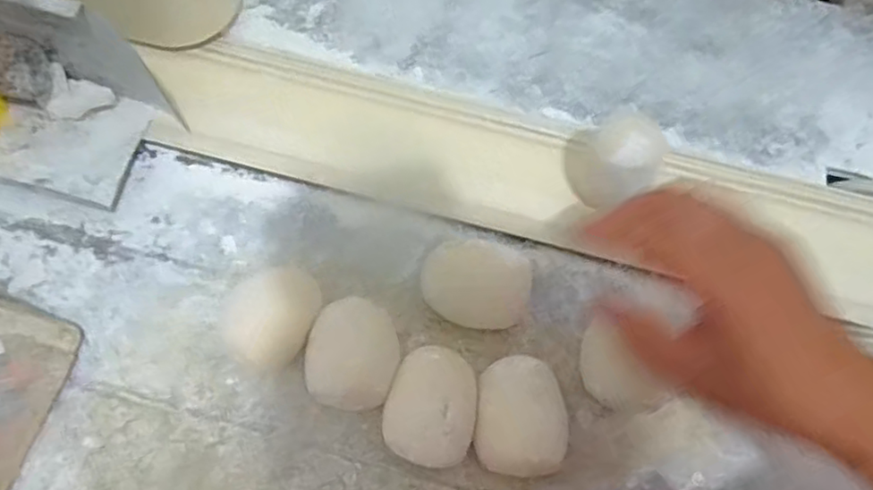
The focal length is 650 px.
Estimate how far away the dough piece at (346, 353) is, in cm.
37.9
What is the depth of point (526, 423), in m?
0.349
